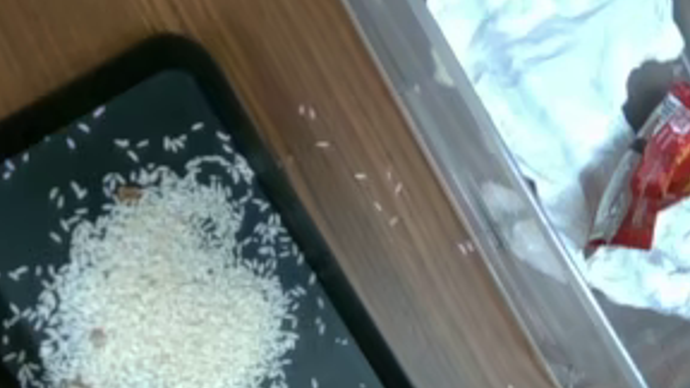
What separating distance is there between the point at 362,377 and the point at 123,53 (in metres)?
0.22

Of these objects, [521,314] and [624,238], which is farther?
[521,314]

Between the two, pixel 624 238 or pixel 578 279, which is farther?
pixel 624 238

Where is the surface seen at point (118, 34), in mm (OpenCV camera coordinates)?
(-124, -87, 428)

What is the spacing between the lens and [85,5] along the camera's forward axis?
42.6 centimetres

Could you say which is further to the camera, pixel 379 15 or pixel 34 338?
pixel 379 15

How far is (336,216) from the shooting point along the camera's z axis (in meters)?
0.44

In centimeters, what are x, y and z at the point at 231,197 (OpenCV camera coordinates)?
(-6.3, 0.2, 43.2)

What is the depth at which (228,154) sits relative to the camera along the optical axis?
43.3 cm

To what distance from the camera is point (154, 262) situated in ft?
1.38

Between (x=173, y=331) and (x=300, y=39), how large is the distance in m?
0.18

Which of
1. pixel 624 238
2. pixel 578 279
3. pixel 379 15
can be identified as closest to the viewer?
pixel 578 279

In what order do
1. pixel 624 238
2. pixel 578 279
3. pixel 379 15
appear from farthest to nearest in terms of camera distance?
pixel 379 15 → pixel 624 238 → pixel 578 279

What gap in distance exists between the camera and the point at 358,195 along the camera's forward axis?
44.7 centimetres

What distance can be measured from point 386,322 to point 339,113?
0.402ft

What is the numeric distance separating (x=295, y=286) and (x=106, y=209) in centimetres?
11.1

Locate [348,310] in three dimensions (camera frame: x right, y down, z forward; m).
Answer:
(0.002, 0.066, 0.440)

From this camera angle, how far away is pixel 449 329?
1.484ft

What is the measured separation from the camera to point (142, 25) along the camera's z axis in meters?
0.43

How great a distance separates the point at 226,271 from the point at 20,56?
160 millimetres

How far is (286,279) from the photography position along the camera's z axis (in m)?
0.43

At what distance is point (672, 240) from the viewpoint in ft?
1.49

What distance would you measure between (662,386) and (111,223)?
12.96 inches
